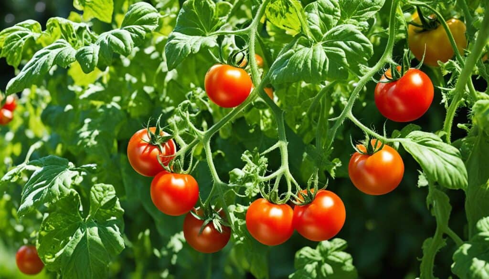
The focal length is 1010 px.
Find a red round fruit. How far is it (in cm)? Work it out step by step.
Pixel: (404, 96)
Opposite edges: (376, 105), (432, 86)
Span in the image = √((432 - 376)² + (105 - 86)²) = 59 px
Actual span ≈ 5.1 cm
Depth = focal length · actual span / span in the image = 1010 · 5.1 / 59 = 87.3 cm
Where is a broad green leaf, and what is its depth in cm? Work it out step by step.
Pixel: (323, 57)
Opposite edges: (270, 74), (370, 42)
Span in the image = √((370 - 270)² + (74 - 42)²) = 105 px
Actual span ≈ 8.5 cm
Depth = focal length · actual span / span in the image = 1010 · 8.5 / 105 = 81.8 cm
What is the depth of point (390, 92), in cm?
86.6
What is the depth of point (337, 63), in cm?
80.9
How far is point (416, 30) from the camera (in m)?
0.988
